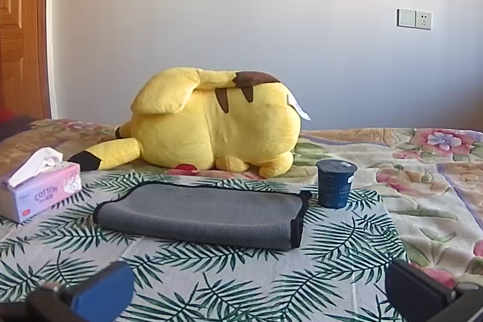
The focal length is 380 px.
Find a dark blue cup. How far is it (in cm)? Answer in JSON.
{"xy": [335, 173], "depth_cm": 59.0}
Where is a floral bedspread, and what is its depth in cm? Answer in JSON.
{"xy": [464, 227], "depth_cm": 58.1}
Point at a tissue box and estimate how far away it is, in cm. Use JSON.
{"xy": [59, 181], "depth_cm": 58.0}
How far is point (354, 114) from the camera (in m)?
1.774
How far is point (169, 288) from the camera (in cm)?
39.7
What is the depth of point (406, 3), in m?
1.561
